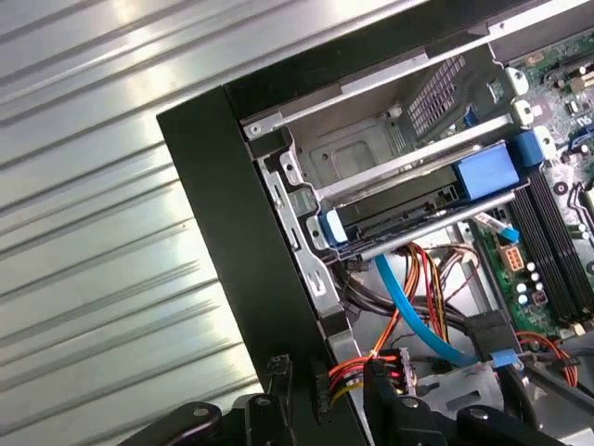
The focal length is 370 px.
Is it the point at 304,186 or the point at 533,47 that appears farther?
the point at 533,47

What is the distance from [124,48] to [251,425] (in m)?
0.382

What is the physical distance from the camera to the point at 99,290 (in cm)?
35.7

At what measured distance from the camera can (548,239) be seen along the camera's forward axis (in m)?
0.321

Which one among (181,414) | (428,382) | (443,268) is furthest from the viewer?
(443,268)

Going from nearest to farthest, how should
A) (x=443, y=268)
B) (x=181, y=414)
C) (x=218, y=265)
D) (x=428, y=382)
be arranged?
(x=181, y=414) < (x=218, y=265) < (x=428, y=382) < (x=443, y=268)

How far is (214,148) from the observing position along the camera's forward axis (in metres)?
0.176

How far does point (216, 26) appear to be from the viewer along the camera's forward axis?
35.7 centimetres

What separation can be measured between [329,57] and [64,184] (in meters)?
0.314

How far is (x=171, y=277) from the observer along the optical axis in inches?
14.02

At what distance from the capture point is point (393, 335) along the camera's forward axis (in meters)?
0.339

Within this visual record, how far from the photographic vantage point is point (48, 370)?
1.170ft

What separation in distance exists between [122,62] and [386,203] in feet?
1.033

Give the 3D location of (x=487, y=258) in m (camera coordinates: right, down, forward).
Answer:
(0.173, 0.028, 0.331)

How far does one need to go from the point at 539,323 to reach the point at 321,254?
10.02 inches

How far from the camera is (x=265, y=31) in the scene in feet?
1.169

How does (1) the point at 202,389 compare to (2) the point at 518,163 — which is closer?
(2) the point at 518,163

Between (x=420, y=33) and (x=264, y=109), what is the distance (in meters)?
0.083

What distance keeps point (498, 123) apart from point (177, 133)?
0.163m

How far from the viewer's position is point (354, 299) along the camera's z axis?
27.4 cm

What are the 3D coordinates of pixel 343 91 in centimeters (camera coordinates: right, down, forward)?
(2.3, -6.7, 18.0)

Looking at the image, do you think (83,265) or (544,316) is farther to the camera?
(83,265)

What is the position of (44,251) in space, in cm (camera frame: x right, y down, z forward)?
(-25.0, 2.4, 36.0)
